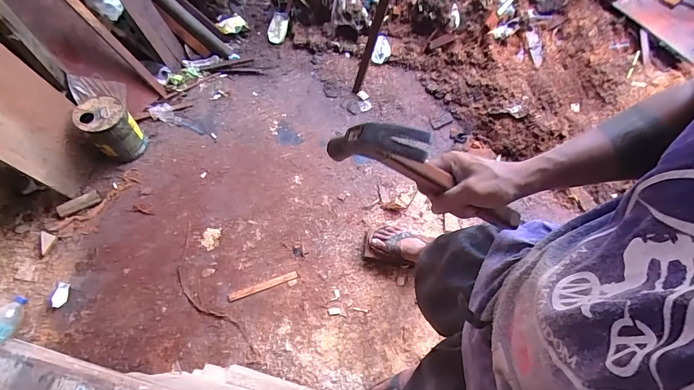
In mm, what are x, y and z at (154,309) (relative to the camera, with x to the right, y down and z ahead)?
(-665, 396, 1210)

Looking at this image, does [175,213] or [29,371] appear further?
[175,213]

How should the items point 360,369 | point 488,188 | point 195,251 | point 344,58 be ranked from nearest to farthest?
point 488,188
point 360,369
point 195,251
point 344,58

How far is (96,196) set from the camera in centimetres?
137.5

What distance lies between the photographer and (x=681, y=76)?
1478mm

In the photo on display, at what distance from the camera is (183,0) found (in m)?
1.703

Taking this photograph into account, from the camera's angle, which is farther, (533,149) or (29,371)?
(533,149)

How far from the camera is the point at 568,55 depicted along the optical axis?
1.570m

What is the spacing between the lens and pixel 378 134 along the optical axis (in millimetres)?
344

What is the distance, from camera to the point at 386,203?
1.431m

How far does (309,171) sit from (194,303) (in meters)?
0.663

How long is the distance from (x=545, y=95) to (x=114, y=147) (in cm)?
179.6

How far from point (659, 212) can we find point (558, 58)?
1.637 meters

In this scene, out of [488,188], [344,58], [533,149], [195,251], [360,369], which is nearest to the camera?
[488,188]

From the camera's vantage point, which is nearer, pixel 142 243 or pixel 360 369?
pixel 360 369

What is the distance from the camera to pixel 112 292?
48.17 inches

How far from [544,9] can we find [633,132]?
1.614m

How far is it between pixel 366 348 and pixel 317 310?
0.695 feet

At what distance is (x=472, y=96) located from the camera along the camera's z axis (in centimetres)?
162.9

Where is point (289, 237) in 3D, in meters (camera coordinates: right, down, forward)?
(-0.224, 0.165, 1.368)

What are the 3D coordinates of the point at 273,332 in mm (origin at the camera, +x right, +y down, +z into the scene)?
(-252, 473, 1200)

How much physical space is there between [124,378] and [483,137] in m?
1.527

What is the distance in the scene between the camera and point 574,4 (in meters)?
1.624
